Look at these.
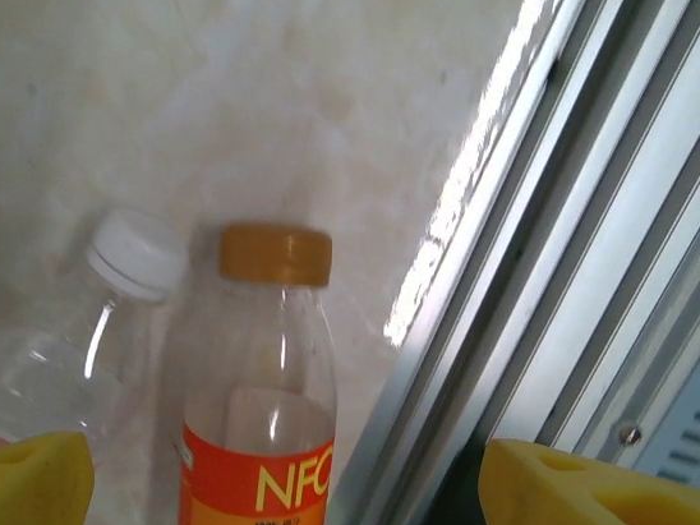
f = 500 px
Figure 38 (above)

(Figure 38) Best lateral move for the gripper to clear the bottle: right.
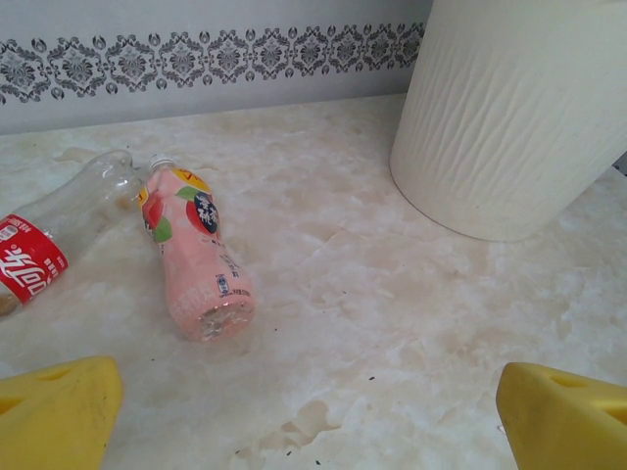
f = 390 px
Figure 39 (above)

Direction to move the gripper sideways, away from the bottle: right.
